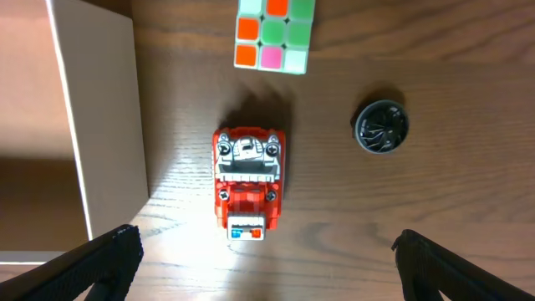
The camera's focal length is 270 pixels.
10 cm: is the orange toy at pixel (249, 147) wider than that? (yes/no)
No.

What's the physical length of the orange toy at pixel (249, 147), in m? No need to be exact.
0.10

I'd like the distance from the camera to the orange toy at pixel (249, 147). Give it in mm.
224

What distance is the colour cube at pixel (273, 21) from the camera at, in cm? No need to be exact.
20

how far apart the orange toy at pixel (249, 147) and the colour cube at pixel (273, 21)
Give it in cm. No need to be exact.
10

